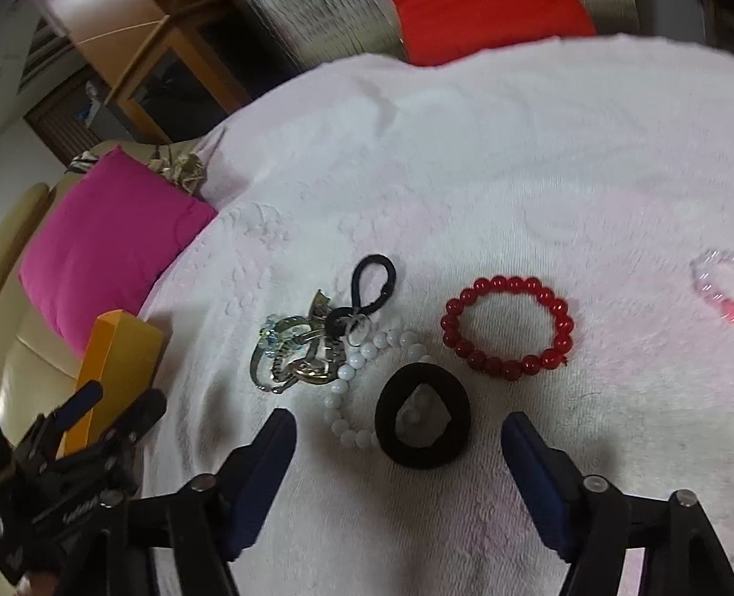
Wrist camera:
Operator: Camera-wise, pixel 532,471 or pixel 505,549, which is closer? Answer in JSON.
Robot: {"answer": "pixel 532,471"}
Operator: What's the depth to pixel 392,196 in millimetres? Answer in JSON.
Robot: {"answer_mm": 268}
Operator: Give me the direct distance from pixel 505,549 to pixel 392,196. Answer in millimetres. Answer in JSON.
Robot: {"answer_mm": 249}
